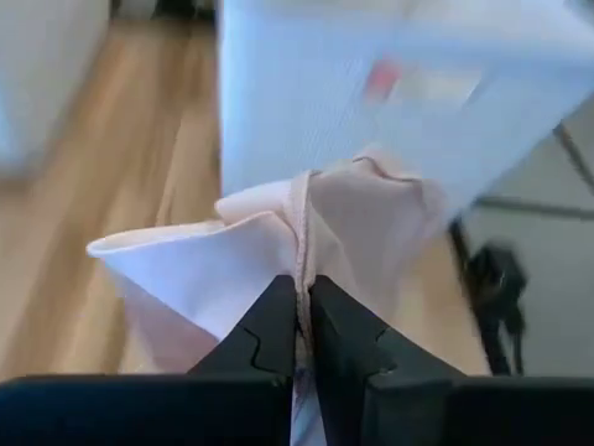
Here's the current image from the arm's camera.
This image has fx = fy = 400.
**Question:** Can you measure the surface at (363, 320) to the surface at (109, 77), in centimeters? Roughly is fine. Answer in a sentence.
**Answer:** In the real scene, the surface at (363, 320) and the surface at (109, 77) are separated by 54 cm, point to point.

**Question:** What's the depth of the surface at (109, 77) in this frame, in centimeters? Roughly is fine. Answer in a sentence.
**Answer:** From the lens, the surface at (109, 77) is about 51 cm away.

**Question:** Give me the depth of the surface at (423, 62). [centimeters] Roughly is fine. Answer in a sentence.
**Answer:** The range from the camera to the surface at (423, 62) is 28 cm.

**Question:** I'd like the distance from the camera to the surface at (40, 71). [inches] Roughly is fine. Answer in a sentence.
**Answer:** The surface at (40, 71) has a depth from the camera of 14 in.

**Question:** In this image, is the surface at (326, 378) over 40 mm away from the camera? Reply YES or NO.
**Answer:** YES

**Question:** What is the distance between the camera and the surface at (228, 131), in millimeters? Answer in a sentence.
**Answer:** The distance from the camera to the surface at (228, 131) is 325 mm.

